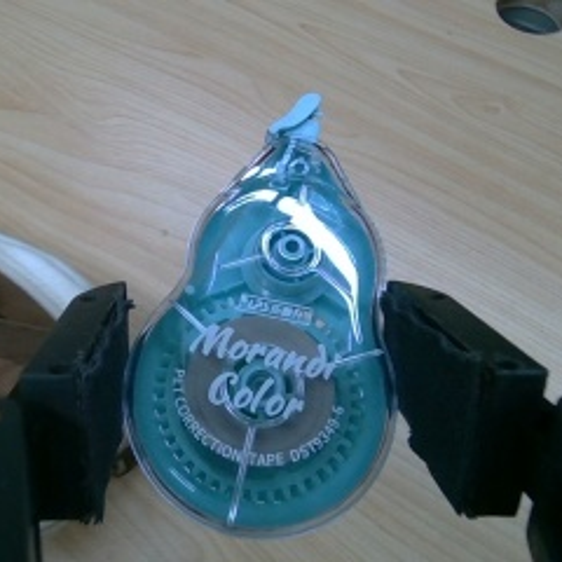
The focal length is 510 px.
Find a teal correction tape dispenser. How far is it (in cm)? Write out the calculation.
Location: (258, 406)
Opposite edges: (197, 518), (361, 210)
Size in pixels = √((361 − 197)² + (518 − 210)²) = 349 px
True size ≈ 5.8 cm
Depth = focal length × true size / size in pixels = 510 × 5.8 / 349 = 8.5 cm
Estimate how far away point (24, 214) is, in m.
0.30
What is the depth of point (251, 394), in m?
0.08
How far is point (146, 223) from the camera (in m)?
0.29
